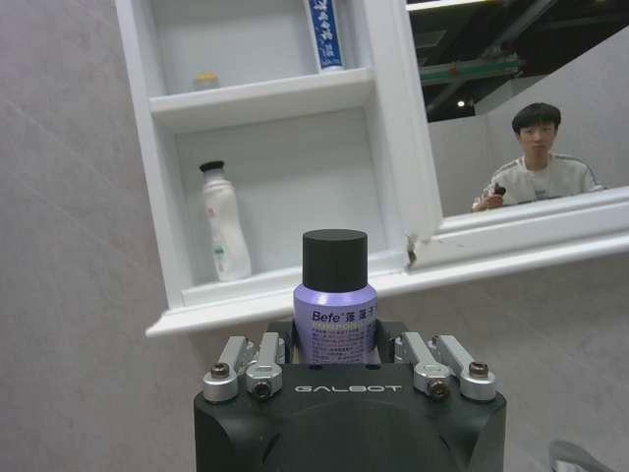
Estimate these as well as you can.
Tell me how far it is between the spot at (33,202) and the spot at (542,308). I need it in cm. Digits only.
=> 74
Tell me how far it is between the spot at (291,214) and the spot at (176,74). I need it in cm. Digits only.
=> 25
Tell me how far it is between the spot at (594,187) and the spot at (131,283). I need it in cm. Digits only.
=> 63
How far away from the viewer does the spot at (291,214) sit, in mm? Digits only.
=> 543
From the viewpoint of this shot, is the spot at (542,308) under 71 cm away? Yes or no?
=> yes
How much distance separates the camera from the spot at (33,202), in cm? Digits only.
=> 53
